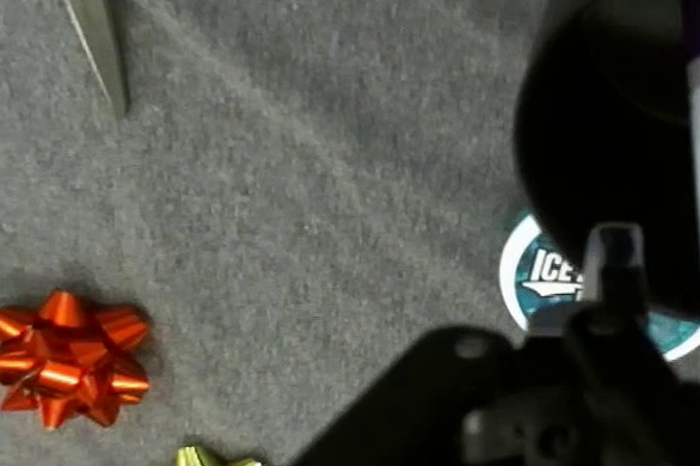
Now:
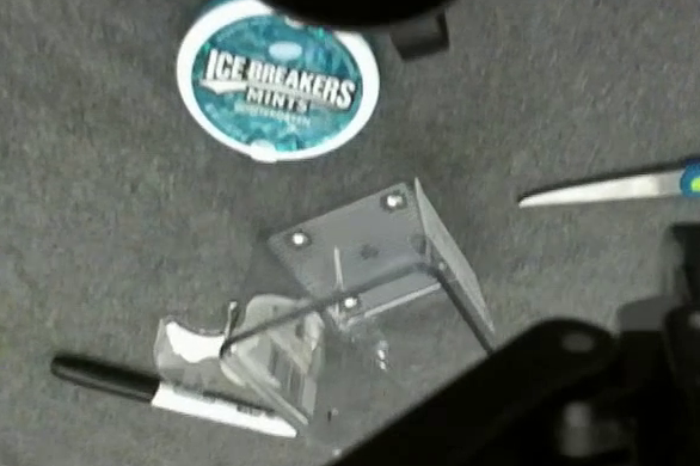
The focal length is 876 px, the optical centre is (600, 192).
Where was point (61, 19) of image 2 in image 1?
[386, 211]
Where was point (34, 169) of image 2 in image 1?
[353, 359]
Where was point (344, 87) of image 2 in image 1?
hidden
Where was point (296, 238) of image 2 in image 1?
hidden
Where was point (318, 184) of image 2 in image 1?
hidden
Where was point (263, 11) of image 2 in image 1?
hidden
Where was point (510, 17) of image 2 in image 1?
out of view
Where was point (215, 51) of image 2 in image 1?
[543, 252]
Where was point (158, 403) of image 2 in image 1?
out of view
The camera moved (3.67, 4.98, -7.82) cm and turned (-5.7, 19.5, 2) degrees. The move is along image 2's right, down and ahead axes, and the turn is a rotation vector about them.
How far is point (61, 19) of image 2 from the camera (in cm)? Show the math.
Match in image 1: (386, 211)
Lens distortion: small
Without the rotation = (386, 211) rotated by (5.7, -19.5, -2) degrees = (24, 133)
Shift in y = 133 - 19 = 114 px
Pixels from centre = 133 - 192 = -59 px
Depth = (focal length × move down - pixels from centre × move ahead) / shift = (876 × 4.98 - (-59) × (-7.82)) / 114 = (4362.48 - 461.38) / 114 = 3901.1 / 114 = 34.2 cm
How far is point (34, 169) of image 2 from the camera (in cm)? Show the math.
Match in image 1: (353, 359)
Lens distortion: small
Without the rotation = (353, 359) rotated by (5.7, -19.5, -2) degrees = (-5, 306)
Shift in y = 306 - 169 = 137 px
Pixels from centre = 306 - 192 = 114 px
Depth = (focal length × move down - pixels from centre × move ahead) / shift = (876 × 4.98 - 114 × (-7.82)) / 137 = (4362.48 - (-891.48)) / 137 = 5253.96 / 137 = 38.4 cm
